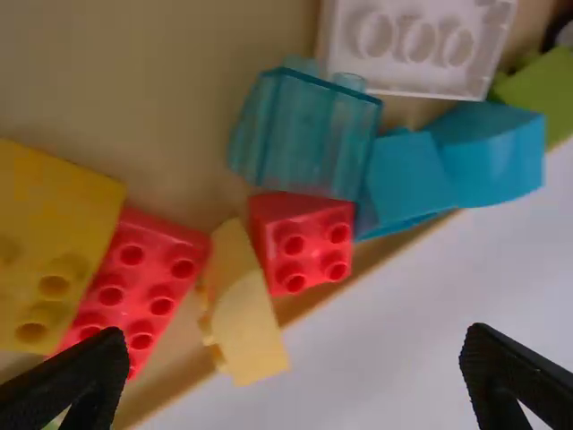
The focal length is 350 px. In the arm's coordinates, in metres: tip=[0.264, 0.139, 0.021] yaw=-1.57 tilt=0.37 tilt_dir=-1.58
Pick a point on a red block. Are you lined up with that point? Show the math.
Red block: at (304, 243)
Going straight down, the gripper lands at: (271, 298)
Offset right in the picture ≈ 0.015 m
Offset up in the picture ≈ 0.013 m
Picture right, in the arm's axes = (cos(yaw), sin(yaw)) = (cos(-1.57), sin(-1.57)) = (0.001, -1.000)
Picture up, in the arm's axes = (-sin(yaw), cos(yaw)) = (1.000, 0.001)
Move = offset right · picture right + offset up · picture up = 0.015 · (0.001, -1.000) + 0.013 · (1.000, 0.001) = (0.013, -0.015) m
Target = tip + move = (0.264, 0.139) + (0.013, -0.015) = (0.277, 0.124) m
Length of the move = √(0.013² + (-0.015)²) = 0.01985 m
Lined up (within 0.02 m)? 0.01985 < 0.02, so yes
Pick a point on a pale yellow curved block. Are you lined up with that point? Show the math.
Pale yellow curved block: at (246, 322)
Going straight down, the gripper lands at: (271, 298)
Offset right in the picture ≈ -0.009 m
Offset up in the picture ≈ -0.008 m
Picture right, in the arm's axes = (cos(yaw), sin(yaw)) = (cos(-1.57), sin(-1.57)) = (0.001, -1.000)
Picture up, in the arm's axes = (-sin(yaw), cos(yaw)) = (1.000, 0.001)
Move = offset right · picture right + offset up · picture up = -0.009 · (0.001, -1.000) + (-0.008) · (1.000, 0.001) = (-0.008, 0.009) m
Target = tip + move = (0.264, 0.139) + (-0.008, 0.009) = (0.256, 0.148) m
Length of the move = √((-0.008)² + 0.009²) = 0.012 m
Lined up (within 0.02 m)? 0.012 < 0.02, so yes
